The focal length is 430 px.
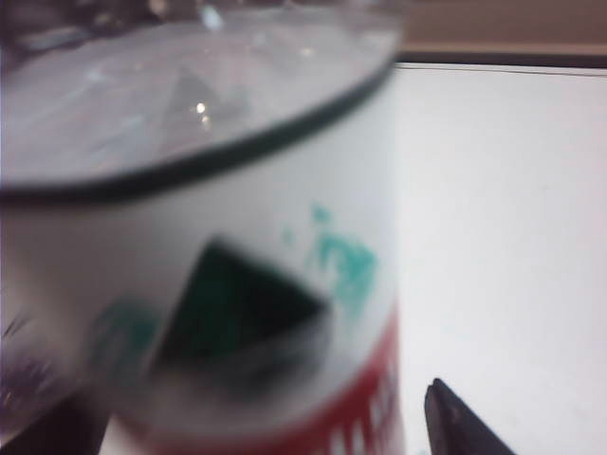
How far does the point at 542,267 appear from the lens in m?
0.192

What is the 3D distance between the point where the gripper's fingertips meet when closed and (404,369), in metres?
0.079

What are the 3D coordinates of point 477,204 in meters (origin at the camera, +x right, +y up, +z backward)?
(0.093, 0.012, -0.238)

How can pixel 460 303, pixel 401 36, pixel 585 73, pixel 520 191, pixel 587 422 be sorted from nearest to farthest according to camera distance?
pixel 587 422
pixel 460 303
pixel 520 191
pixel 585 73
pixel 401 36

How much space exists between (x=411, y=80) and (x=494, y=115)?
4.72 inches

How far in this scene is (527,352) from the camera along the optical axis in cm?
15.8

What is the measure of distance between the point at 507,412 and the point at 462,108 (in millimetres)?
266

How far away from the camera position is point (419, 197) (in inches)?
9.90

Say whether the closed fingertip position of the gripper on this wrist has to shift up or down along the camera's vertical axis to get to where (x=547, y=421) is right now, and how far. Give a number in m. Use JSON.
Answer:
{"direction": "down", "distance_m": 0.025}

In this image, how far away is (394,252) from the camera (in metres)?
0.215

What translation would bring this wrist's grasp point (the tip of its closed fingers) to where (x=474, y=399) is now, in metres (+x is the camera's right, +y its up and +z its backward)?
(0.065, -0.021, -0.051)

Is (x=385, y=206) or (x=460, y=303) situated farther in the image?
(x=385, y=206)

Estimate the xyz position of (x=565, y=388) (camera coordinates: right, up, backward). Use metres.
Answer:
(0.086, -0.054, -0.145)

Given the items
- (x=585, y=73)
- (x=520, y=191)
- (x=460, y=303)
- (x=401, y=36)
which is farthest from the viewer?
(x=401, y=36)

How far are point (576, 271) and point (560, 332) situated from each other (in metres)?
0.038

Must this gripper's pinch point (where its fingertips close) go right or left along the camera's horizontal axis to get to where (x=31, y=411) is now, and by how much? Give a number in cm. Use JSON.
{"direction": "left", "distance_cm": 9.3}

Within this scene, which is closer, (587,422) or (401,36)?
(587,422)

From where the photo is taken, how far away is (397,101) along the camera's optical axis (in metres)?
0.382

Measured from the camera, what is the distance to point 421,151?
0.983 ft

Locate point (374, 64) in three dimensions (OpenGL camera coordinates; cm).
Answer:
(7.1, 17.7, -47.4)

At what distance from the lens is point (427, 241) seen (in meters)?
0.218

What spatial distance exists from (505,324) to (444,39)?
0.425 m

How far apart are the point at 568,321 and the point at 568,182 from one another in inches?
4.23

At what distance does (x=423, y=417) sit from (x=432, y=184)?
0.501 feet

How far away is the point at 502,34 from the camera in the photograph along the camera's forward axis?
468mm

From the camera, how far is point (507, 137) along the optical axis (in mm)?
296

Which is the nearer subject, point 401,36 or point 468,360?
point 468,360
